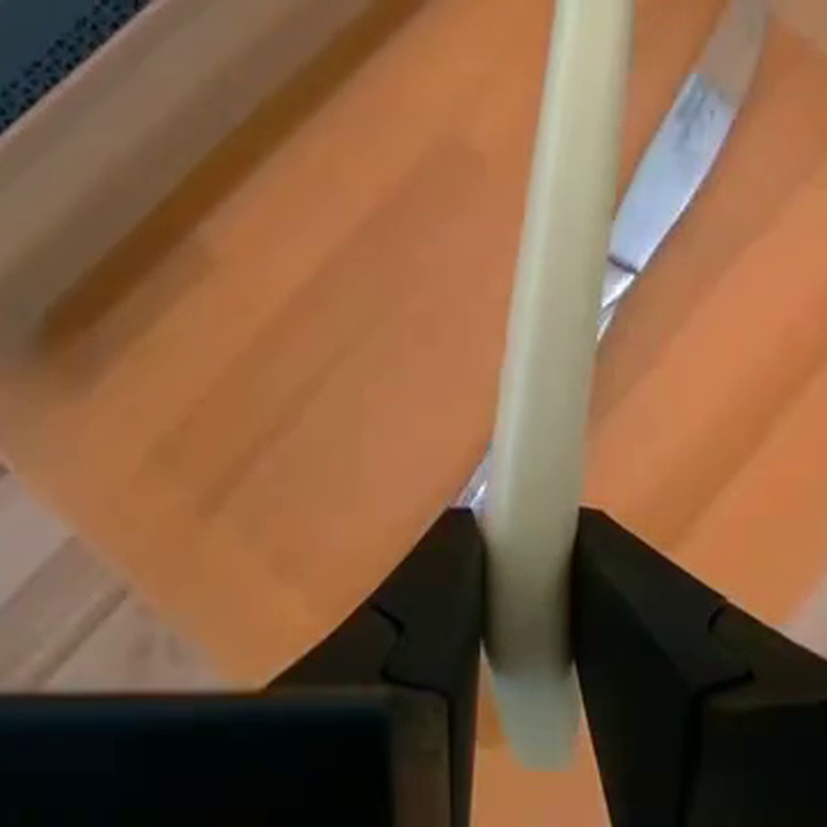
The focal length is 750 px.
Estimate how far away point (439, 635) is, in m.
0.068
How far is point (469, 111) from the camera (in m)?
0.223
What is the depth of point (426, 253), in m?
0.215
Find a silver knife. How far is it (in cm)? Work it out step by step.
Pixel: (683, 152)
Edge pixels: (646, 150), (700, 180)
Size in the image = sqrt((700 - 646)**2 + (180 - 150)**2) = 62 px
Real size ~ 1.8 cm
Distance from the camera = focal length * real size / size in the image = 750 * 1.8 / 62 = 21.8 cm
